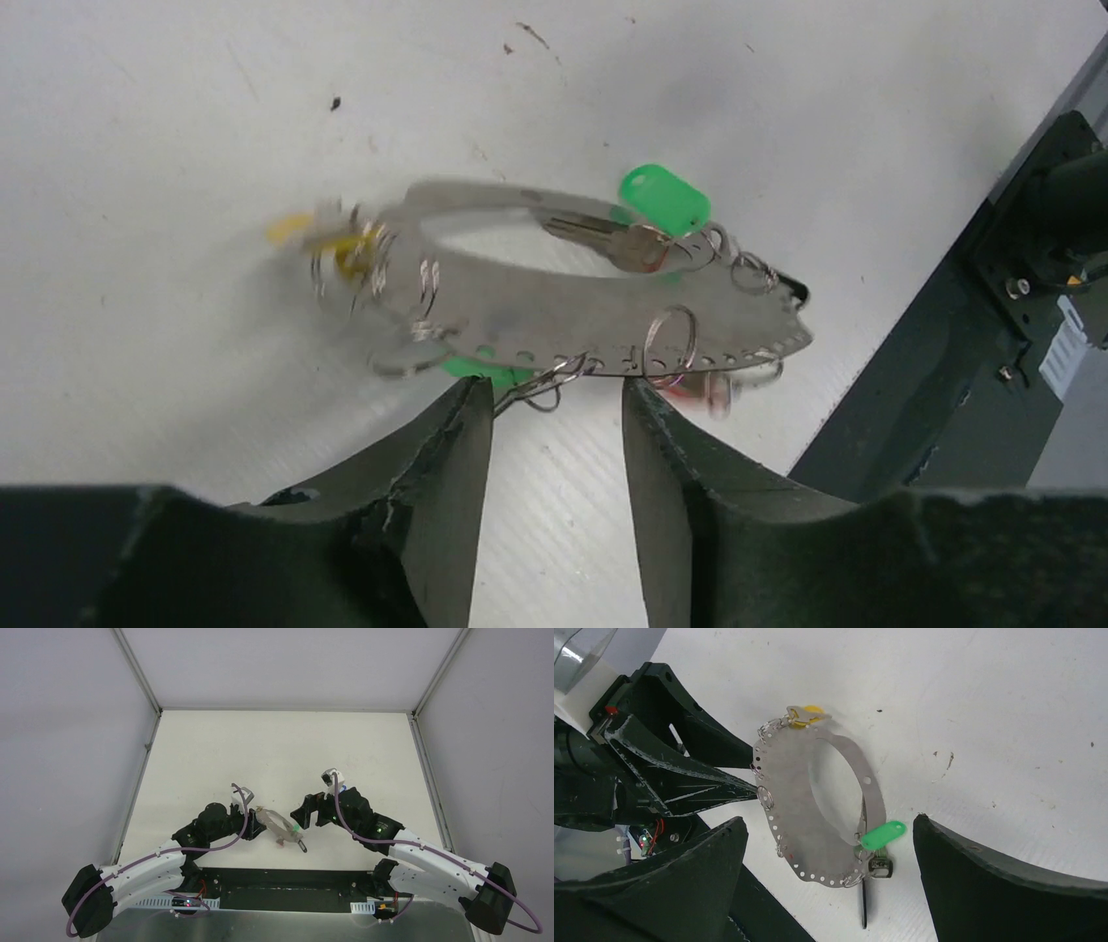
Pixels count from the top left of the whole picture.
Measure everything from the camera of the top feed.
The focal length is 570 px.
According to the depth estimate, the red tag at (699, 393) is 10.1 inches from the camera.
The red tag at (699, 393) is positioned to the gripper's right.
